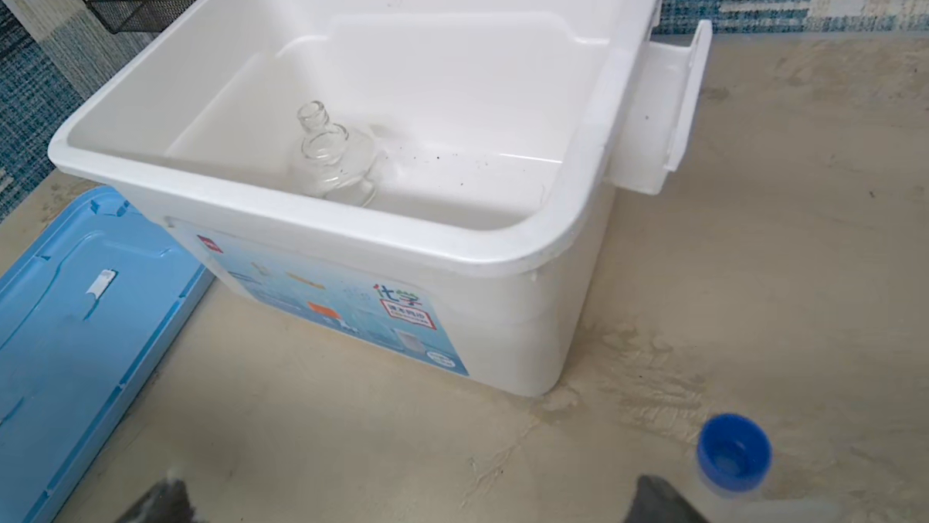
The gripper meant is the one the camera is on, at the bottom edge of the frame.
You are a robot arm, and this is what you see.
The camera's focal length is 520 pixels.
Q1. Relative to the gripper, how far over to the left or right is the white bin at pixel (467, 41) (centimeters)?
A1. right by 4.7 centimeters

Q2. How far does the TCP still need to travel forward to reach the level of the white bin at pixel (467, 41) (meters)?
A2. approx. 0.336 meters

